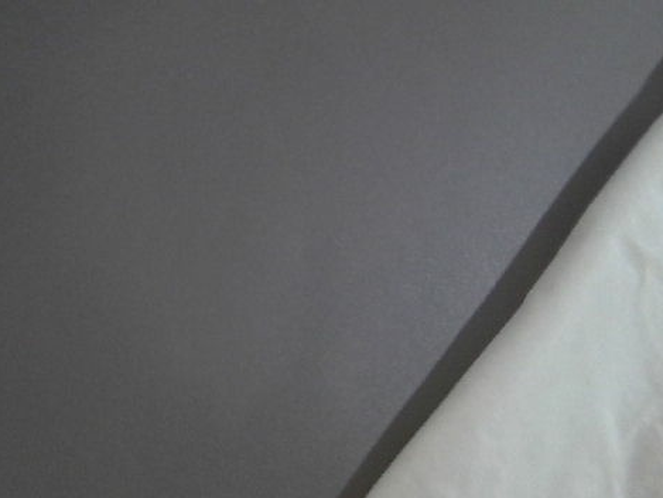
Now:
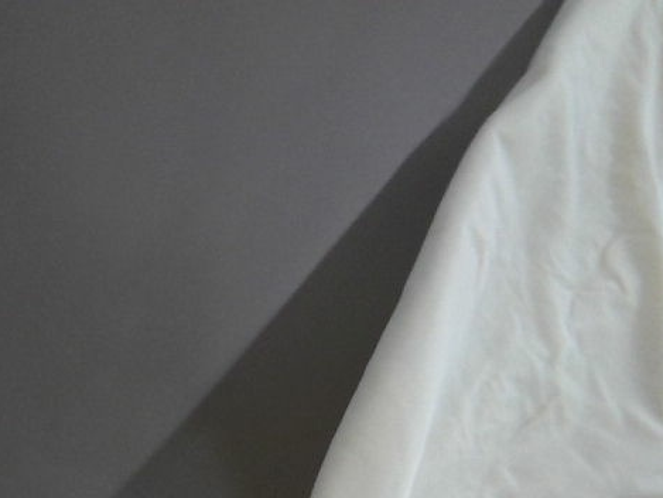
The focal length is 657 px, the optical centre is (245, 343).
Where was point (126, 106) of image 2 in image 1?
[195, 161]
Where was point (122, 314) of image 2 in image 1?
[189, 436]
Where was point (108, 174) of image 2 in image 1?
[172, 249]
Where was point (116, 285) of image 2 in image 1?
[182, 396]
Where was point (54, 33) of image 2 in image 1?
[104, 68]
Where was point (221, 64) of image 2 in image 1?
[313, 108]
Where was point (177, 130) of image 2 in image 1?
[260, 191]
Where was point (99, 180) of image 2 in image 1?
[160, 256]
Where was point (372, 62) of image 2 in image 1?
[495, 106]
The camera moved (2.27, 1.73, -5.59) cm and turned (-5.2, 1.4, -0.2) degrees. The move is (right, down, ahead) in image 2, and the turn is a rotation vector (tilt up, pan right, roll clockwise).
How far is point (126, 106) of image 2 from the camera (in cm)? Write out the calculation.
Same point in image 1: (195, 161)
Lens distortion: small
With the camera's turn undone = (195, 161) rotated by (5.2, -1.4, 0.2) degrees = (178, 94)
Disparity in x = 178 − 126 = 52 px
Pixels from centre = 178 − 245 = -67 px
Depth = (focal length × move right − pixels from centre × move ahead) / disparity = (657 × 2.27 − (-67) × (-5.59)) / 52 = (1491.39 − 374.53) / 52 = 1116.86 / 52 = 21.5 cm
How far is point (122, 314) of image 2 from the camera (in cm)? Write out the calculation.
Same point in image 1: (189, 436)
Lens distortion: small
With the camera's turn undone = (189, 436) rotated by (5.2, -1.4, 0.2) degrees = (173, 376)
Disparity in y = 376 − 314 = 62 px
Pixels from centre = 376 − 343 = 33 px
Depth = (focal length × move down − pixels from centre × move ahead) / disparity = (657 × 1.73 − 33 × (-5.59)) / 62 = (1136.61 − (-184.47)) / 62 = 1321.08 / 62 = 21.3 cm
